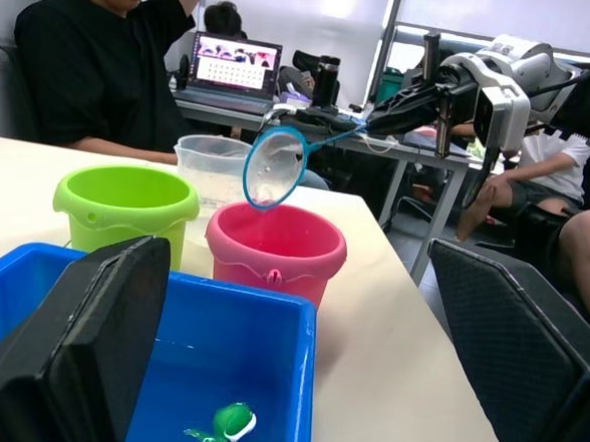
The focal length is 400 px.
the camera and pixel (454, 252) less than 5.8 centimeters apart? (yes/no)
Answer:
no
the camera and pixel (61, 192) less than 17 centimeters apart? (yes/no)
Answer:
no
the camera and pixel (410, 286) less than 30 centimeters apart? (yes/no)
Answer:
no
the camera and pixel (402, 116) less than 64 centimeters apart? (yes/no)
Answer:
yes
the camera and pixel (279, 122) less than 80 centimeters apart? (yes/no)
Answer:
no
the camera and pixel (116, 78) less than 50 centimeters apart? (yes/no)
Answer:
no
